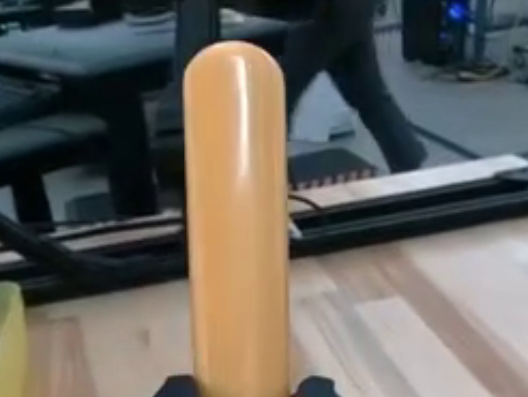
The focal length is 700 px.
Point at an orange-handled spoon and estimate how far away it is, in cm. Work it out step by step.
Location: (235, 288)
Endpoints: (193, 358), (287, 356)
Apparent size = sqrt((287 - 193)^2 + (358 - 356)^2) = 94 px
Actual size ≈ 1.4 cm
Distance = focal length * actual size / apparent size = 700 * 1.4 / 94 = 10.4 cm
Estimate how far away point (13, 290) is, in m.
0.556
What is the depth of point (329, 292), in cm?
62.4
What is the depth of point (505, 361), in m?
0.500
